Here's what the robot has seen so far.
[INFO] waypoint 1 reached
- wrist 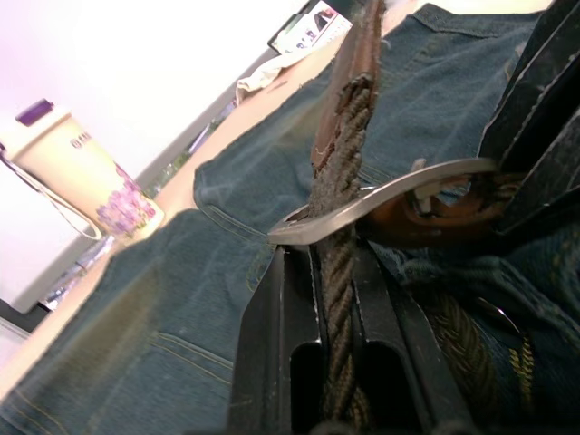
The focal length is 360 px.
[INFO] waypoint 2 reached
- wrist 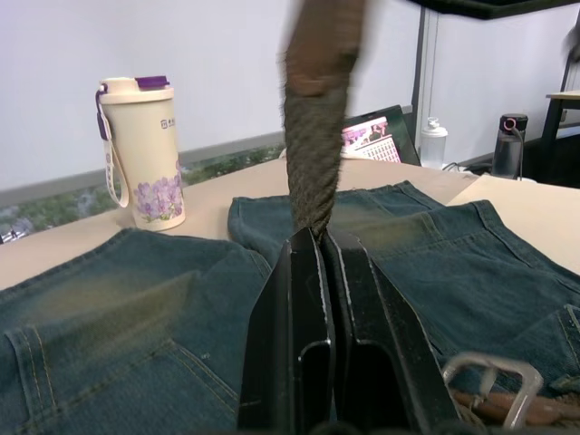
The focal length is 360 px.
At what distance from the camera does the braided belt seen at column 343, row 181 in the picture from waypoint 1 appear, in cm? Around 6.8 cm.
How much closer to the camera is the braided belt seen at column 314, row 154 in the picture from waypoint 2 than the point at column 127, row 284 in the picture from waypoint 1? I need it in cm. 24.5 cm.
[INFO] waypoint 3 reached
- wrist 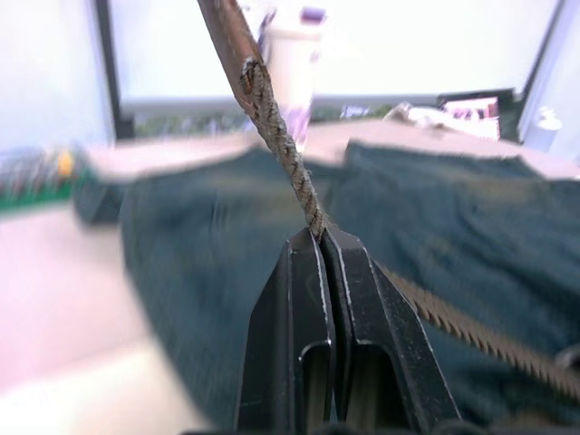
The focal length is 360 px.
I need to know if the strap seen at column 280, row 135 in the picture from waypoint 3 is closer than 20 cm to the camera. Yes.
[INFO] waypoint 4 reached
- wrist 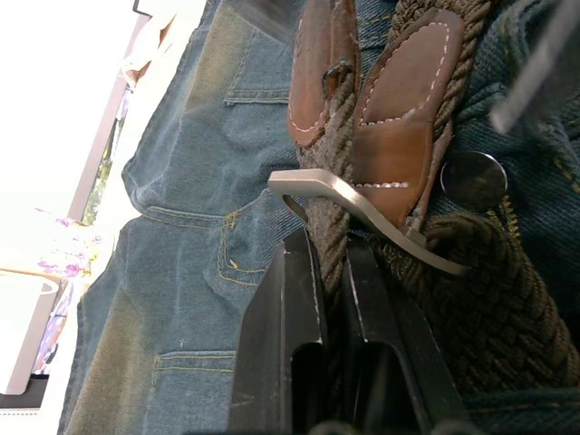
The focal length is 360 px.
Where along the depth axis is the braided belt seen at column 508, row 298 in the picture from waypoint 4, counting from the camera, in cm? Around 7.4 cm.
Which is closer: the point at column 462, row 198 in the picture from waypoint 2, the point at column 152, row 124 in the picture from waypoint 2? The point at column 152, row 124 in the picture from waypoint 2.
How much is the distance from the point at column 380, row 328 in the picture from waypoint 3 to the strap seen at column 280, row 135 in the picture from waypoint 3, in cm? Around 4.7 cm.
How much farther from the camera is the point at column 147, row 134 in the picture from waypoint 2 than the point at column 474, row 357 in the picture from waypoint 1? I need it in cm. 32.3 cm.
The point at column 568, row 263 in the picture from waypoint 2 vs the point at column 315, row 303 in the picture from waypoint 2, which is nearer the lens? The point at column 315, row 303 in the picture from waypoint 2.
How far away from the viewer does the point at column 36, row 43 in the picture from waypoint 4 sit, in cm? Around 73.3 cm.
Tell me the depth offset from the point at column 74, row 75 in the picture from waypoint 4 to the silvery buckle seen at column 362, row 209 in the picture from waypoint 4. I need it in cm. Around -68.6 cm.
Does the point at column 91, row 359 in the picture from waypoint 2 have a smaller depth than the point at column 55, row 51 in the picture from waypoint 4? Yes.
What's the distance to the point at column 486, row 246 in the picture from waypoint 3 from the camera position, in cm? Around 30.8 cm.
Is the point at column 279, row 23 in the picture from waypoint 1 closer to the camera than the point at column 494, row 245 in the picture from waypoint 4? No.
